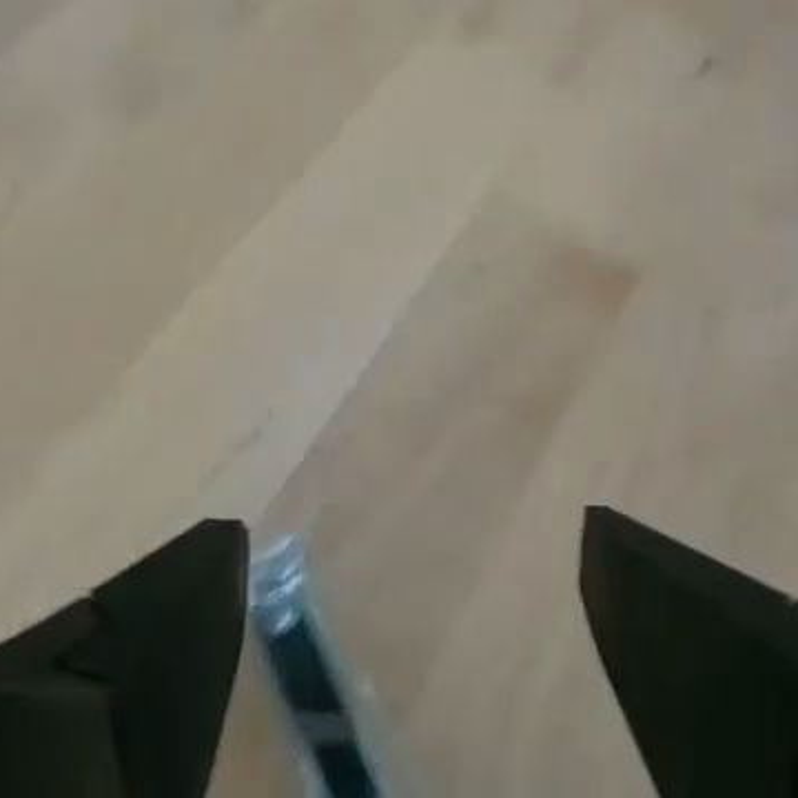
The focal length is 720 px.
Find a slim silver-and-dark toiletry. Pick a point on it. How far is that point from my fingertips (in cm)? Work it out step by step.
Where the fingertips would meet: at (411, 532), depth ≈ 11.0 cm
Slim silver-and-dark toiletry: at (298, 652), depth ≈ 15.6 cm
Ahead = object depth − fingertip depth = 15.6 − 11.0 = 4.6 cm
Right of the fingertips ≈ -2.0 cm
Down from the fingertips ≈ 3.4 cm
Total distance = √(ahead² + right² + down²) = √(4.6² + (-2.0)² + 3.4²) = 6.1 cm
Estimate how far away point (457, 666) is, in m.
0.16
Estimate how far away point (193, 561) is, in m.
0.08
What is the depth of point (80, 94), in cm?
21.9
